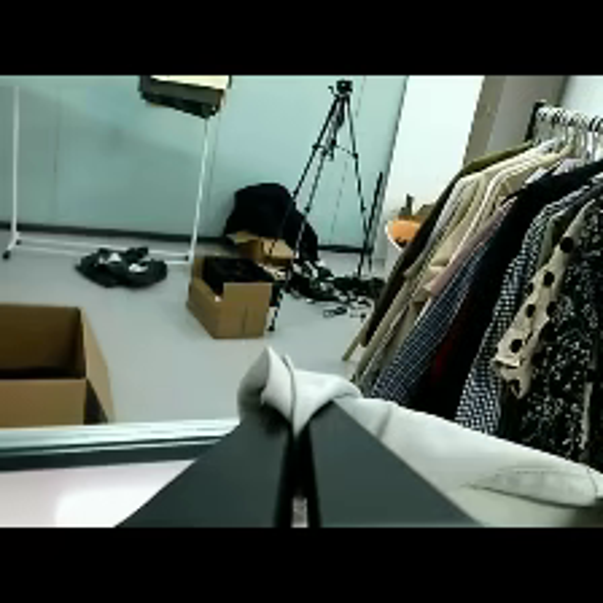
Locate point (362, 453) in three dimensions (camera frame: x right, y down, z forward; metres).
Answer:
(0.017, 0.030, 0.135)

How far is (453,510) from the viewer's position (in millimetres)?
115

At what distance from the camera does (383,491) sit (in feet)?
0.398

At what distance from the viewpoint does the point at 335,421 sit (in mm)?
153

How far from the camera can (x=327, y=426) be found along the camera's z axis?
151 millimetres

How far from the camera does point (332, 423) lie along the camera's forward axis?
0.152 metres

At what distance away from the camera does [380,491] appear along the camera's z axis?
122 mm

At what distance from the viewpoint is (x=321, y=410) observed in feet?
0.521

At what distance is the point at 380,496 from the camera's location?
120 millimetres

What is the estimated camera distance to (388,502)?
0.118 meters
